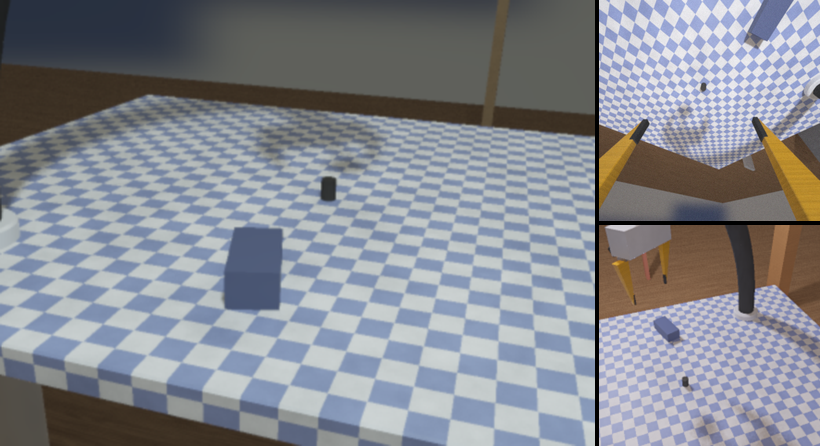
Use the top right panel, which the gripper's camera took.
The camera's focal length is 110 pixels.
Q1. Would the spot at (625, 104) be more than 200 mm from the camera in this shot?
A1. Yep.

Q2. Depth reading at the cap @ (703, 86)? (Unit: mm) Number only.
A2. 348

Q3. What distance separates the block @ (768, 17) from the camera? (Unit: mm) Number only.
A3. 231

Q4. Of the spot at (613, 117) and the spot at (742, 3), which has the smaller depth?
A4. spot at (742, 3)

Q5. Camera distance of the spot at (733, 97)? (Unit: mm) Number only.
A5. 401

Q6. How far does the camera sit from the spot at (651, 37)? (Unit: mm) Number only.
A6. 286

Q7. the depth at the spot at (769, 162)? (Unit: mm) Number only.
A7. 2277

